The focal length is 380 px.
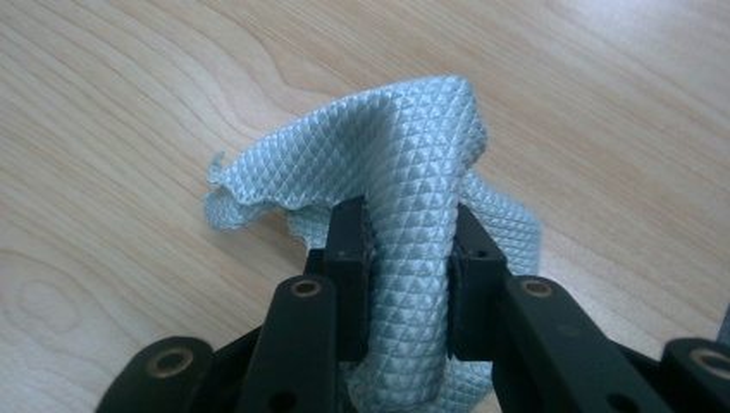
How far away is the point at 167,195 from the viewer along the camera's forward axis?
0.144 m

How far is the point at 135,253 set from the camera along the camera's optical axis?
13.7 centimetres

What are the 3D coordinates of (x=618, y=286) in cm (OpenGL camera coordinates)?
(9.5, -3.0, -13.8)

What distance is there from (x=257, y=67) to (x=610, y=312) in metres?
0.170

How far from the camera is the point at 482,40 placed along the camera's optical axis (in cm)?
16.9

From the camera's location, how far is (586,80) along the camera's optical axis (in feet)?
0.539

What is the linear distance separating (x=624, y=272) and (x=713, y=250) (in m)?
0.038

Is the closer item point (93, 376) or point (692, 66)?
point (93, 376)

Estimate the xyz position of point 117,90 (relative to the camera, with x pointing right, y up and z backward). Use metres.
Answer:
(-0.104, 0.049, -0.156)

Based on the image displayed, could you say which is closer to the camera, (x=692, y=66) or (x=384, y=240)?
(x=384, y=240)

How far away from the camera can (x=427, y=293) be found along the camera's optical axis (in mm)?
76

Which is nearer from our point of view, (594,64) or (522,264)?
(522,264)

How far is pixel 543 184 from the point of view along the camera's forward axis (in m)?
0.149

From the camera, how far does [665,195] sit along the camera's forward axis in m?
0.150

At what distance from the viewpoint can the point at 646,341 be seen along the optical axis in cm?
13.3

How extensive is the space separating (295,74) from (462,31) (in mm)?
78

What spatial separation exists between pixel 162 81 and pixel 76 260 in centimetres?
7.9

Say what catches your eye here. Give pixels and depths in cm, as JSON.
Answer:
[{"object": "light blue-grey microfibre cloth", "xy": [405, 172], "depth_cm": 8.0}]
